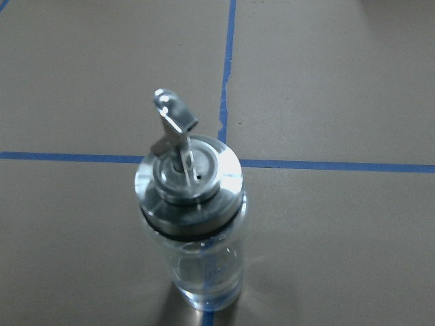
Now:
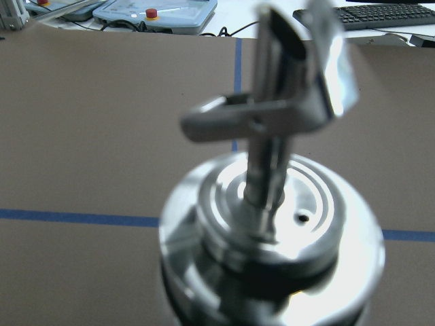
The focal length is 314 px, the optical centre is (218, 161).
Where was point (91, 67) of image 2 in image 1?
[97, 20]
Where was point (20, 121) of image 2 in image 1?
[44, 78]
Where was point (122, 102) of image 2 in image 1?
[127, 55]
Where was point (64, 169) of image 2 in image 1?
[85, 119]
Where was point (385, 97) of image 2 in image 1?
[368, 39]
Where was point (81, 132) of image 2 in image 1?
[95, 86]
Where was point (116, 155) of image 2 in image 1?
[125, 106]
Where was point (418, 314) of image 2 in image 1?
[350, 224]
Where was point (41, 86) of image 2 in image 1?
[56, 43]
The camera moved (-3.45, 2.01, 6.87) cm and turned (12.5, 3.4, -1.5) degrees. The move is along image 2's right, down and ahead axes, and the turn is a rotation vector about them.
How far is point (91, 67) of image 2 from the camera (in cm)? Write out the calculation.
Match in image 1: (97, 20)
Lens distortion: small
Corrected for the turn = (97, 20) rotated by (-12.5, -3.4, 1.5) degrees = (87, 91)
Parallax in y = 91 - 67 = 24 px
Pixels from centre = 91 - 161 = -70 px
Depth = (focal length × move down - pixels from centre × move ahead) / parallax = (314 × 2.01 - (-70) × 6.87) / 24 = (631.14 - (-480.9)) / 24 = 1112.04 / 24 = 46.3 cm
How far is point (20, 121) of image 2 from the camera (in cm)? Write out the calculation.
Match in image 1: (44, 78)
Lens distortion: small
Corrected for the turn = (44, 78) rotated by (-12.5, -3.4, 1.5) degrees = (27, 142)
Parallax in y = 142 - 121 = 21 px
Pixels from centre = 142 - 161 = -19 px
Depth = (focal length × move down - pixels from centre × move ahead) / parallax = (314 × 2.01 - (-19) × 6.87) / 21 = (631.14 - (-130.53)) / 21 = 761.67 / 21 = 36.3 cm
